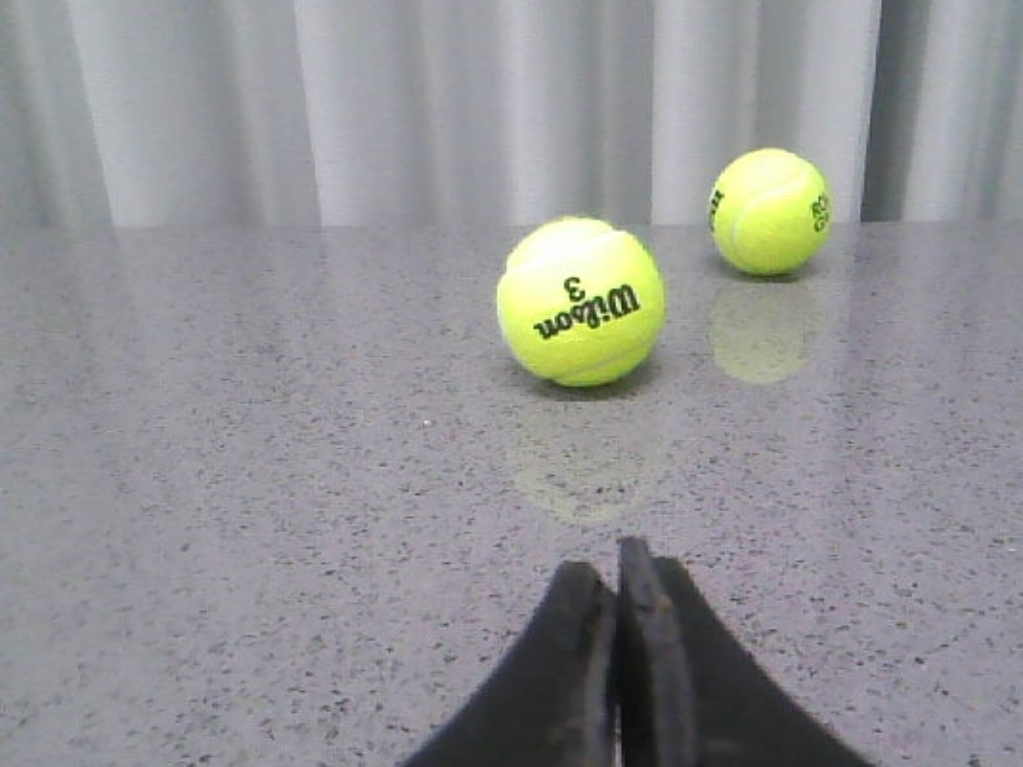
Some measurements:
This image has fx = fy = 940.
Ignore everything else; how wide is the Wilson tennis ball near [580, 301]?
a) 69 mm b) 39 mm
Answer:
a) 69 mm
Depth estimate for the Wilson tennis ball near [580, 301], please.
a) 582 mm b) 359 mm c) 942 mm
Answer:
b) 359 mm
